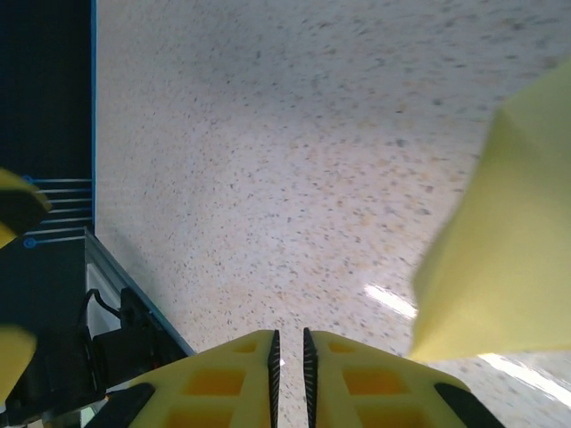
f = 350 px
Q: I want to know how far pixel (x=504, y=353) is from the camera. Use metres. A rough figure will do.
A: 0.16
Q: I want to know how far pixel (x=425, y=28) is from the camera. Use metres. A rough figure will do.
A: 0.17
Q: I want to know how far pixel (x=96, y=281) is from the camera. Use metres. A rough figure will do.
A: 0.63
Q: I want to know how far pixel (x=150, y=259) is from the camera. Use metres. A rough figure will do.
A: 0.44
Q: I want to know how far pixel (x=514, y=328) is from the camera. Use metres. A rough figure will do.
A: 0.15
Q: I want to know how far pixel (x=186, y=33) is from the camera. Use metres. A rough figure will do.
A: 0.33
